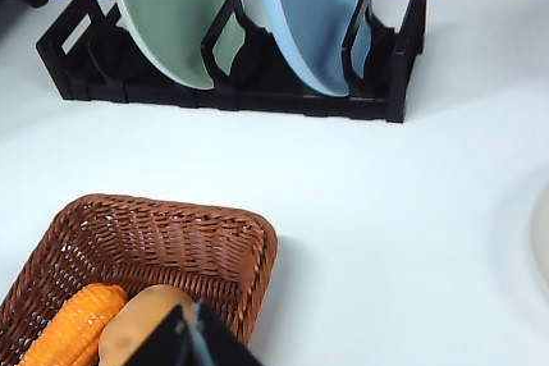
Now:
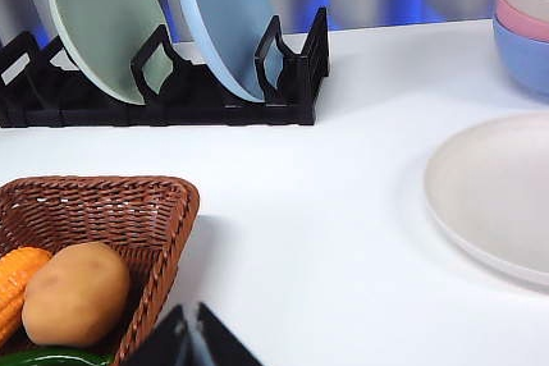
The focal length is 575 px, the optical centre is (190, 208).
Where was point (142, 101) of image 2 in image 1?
[211, 85]
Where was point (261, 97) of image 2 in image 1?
[344, 90]
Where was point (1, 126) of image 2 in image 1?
[63, 97]
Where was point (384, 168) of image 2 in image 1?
[482, 189]
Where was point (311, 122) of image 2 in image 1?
[400, 119]
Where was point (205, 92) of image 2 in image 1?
[281, 72]
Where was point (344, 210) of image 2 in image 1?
[433, 243]
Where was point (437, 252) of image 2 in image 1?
[536, 311]
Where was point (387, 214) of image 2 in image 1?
[482, 253]
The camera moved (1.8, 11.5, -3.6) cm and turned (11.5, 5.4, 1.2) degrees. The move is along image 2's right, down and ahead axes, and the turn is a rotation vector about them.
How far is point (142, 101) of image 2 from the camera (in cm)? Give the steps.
Match in image 1: (211, 85)
Lens distortion: small
With the camera's turn undone = (211, 85) rotated by (-11.5, -5.4, -1.2) degrees = (155, 202)
Disparity in y = 202 - 101 = 101 px
Pixels from centre = 202 - 208 = -6 px
Depth = (focal length * move down - pixels from centre * move ahead) / disparity = (575 * 11.5 - (-6) * (-3.6)) / 101 = (6612.5 - 21.6) / 101 = 6590.9 / 101 = 65.3 cm
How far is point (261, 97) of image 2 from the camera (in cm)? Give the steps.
Match in image 1: (344, 90)
Lens distortion: small
With the camera's turn undone = (344, 90) rotated by (-11.5, -5.4, -1.2) degrees = (283, 206)
Disparity in y = 206 - 97 = 109 px
Pixels from centre = 206 - 208 = -2 px
Depth = (focal length * move down - pixels from centre * move ahead) / disparity = (575 * 11.5 - (-2) * (-3.6)) / 109 = (6612.5 - 7.2) / 109 = 6605.3 / 109 = 60.6 cm
